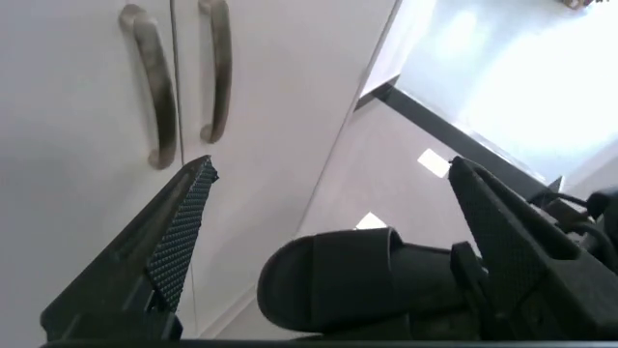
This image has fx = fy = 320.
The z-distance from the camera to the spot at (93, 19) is five inches.
